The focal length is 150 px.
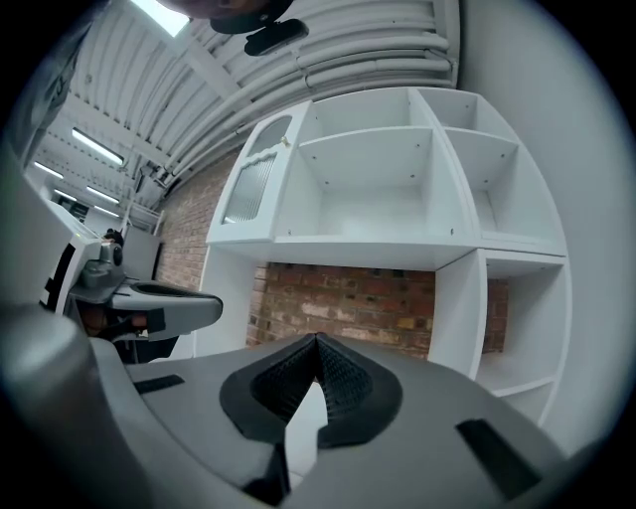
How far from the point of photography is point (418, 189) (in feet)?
1.502

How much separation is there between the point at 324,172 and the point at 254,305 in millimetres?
671

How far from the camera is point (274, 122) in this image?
1.649ft

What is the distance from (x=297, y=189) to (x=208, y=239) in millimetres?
337

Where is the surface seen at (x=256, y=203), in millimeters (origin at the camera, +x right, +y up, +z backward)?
(-164, 152, -382)

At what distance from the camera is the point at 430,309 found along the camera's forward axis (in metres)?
0.420

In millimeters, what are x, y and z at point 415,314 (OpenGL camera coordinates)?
(332, -188, -436)

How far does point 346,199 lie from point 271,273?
47.3cm

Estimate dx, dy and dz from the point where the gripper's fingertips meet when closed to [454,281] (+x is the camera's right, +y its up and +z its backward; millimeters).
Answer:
(299, 4, -146)

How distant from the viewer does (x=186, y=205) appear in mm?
1492

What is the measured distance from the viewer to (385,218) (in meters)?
0.489

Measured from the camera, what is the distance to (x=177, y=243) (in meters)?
1.327

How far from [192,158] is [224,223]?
1968mm

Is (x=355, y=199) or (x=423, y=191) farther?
(x=355, y=199)

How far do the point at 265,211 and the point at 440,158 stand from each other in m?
0.439

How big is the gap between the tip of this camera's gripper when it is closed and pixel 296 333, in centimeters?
54.8

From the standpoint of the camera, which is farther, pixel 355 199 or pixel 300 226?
pixel 355 199

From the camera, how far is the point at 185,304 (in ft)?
0.341

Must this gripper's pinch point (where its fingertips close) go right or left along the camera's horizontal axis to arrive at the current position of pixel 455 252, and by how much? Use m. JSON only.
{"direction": "right", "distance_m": 0.256}

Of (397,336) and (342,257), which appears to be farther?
(397,336)

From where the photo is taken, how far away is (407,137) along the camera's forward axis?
0.982ft

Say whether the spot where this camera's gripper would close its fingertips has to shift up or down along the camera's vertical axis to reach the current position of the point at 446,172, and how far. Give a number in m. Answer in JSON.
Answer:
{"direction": "up", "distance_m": 0.239}

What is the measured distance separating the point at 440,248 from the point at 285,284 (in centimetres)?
58.1

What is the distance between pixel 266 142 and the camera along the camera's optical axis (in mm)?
469

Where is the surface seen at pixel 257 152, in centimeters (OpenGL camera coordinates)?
(-22.0, 39.6, -47.2)
